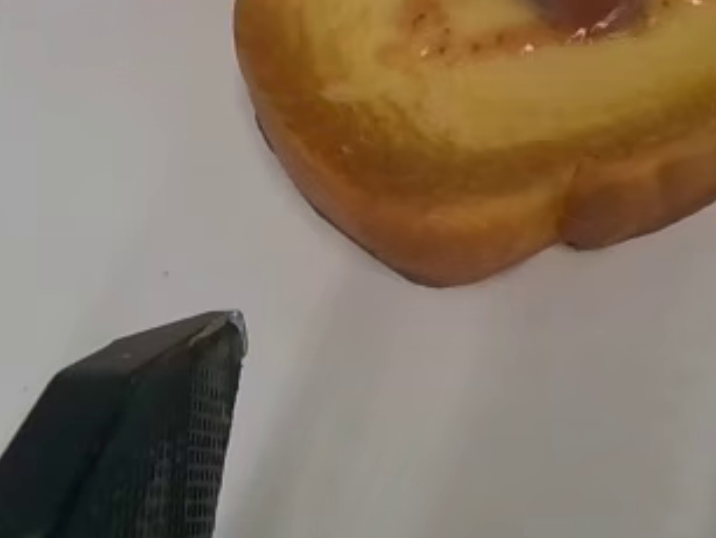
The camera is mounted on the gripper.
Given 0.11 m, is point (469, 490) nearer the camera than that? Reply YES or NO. NO
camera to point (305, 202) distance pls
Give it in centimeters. approx. 18.9 cm
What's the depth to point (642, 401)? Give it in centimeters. approx. 15.3 cm
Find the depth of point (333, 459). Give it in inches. approx. 6.3 in
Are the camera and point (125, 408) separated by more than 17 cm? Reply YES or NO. NO
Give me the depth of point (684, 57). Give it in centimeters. approx. 16.3 cm
